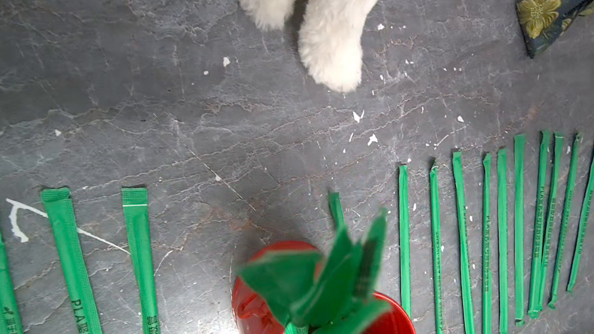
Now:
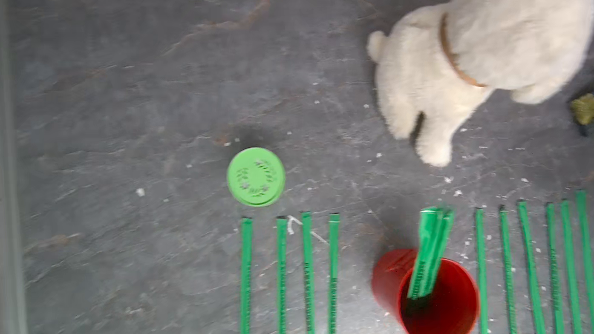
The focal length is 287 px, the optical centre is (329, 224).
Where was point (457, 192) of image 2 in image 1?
[372, 138]
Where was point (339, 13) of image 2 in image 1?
out of view
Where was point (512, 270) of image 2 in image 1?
[441, 249]
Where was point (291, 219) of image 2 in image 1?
[16, 207]
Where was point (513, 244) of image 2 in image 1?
[443, 214]
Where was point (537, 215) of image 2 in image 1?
[472, 170]
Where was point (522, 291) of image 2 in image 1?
[451, 274]
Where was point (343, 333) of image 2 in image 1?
out of view
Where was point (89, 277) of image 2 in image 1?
out of view
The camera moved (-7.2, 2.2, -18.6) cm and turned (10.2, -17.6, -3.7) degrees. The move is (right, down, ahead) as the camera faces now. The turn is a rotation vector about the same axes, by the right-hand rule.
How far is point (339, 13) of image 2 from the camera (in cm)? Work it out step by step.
In image 1: out of view, so can't triangulate
Estimated depth ≈ 41.0 cm
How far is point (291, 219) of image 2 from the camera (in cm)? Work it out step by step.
In image 1: (16, 207)
Lens distortion: small
Corrected for the turn = (16, 207) rotated by (-10.2, 17.6, 3.7) degrees = (164, 243)
Shift in x = 164 - 291 = -127 px
Pixels from centre = 164 - 329 = -165 px
Depth = (focal length · move right - pixels from centre · move ahead) / shift = (287 · (-7.2) - (-165) · (-18.6)) / (-127) = (-2066.4 - 3069) / (-127) = -5135.4 / (-127) = 40.4 cm
